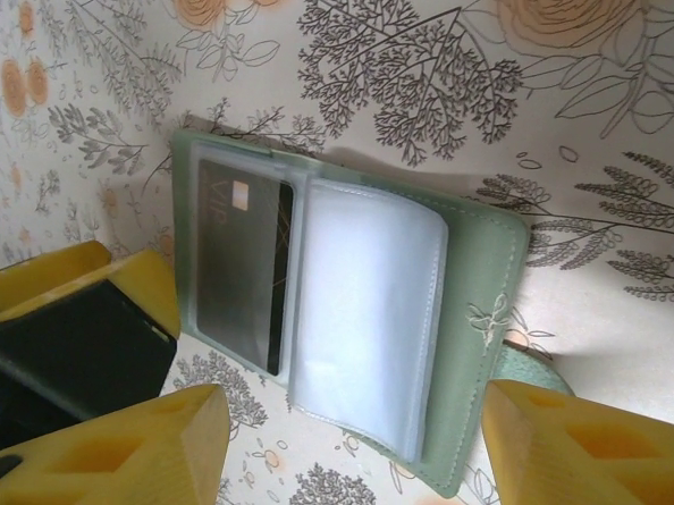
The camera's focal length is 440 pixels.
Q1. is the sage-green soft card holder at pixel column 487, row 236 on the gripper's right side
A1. yep

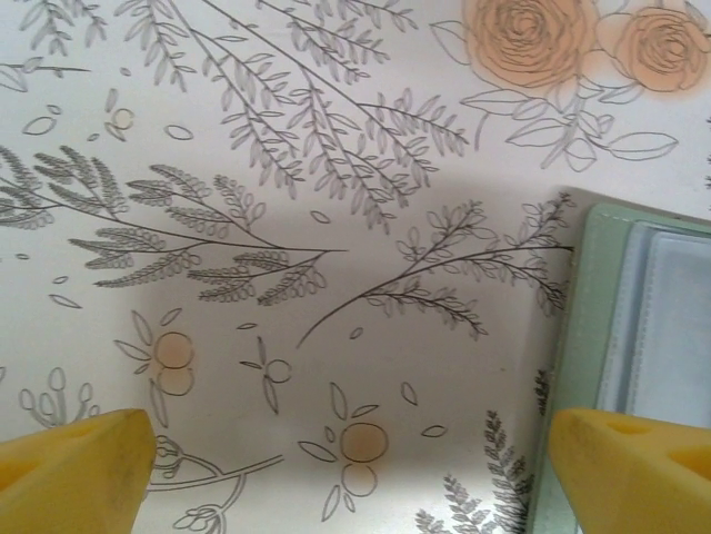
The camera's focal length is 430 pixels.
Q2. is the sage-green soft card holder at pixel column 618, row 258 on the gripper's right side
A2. yep

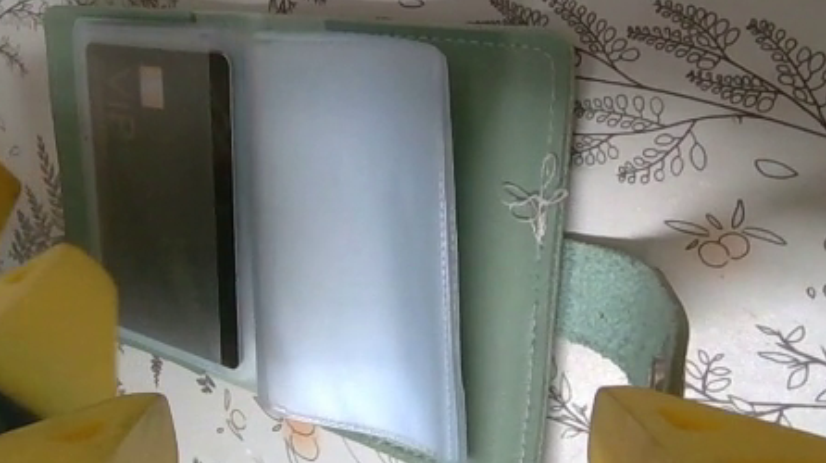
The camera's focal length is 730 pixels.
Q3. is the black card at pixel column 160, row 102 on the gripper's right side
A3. nope

